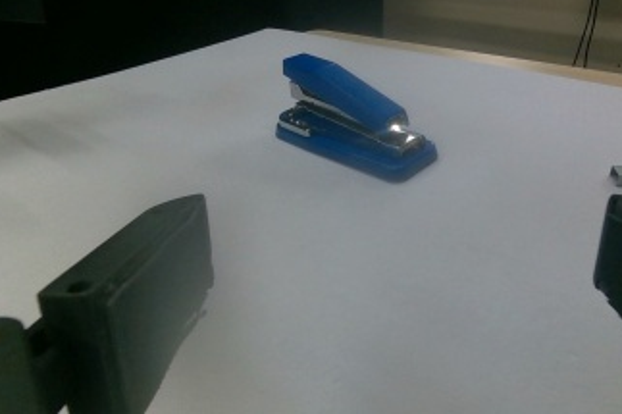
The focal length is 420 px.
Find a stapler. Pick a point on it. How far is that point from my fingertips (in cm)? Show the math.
Where the fingertips would meet: pixel (396, 206), depth ≈ 11.2 cm
Stapler: pixel (345, 122), depth ≈ 30.4 cm
Ahead = object depth - fingertip depth = 30.4 - 11.2 = 19.2 cm
Right of the fingertips ≈ -2.2 cm
Down from the fingertips ≈ -5.0 cm
Distance = sqrt(ahead^2 + right^2 + down^2) = sqrt(19.2^2 + (-2.2)^2 + (-5.0)^2) = 20.0 cm
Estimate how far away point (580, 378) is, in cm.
15.4
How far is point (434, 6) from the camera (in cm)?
159.1
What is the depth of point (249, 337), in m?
0.180
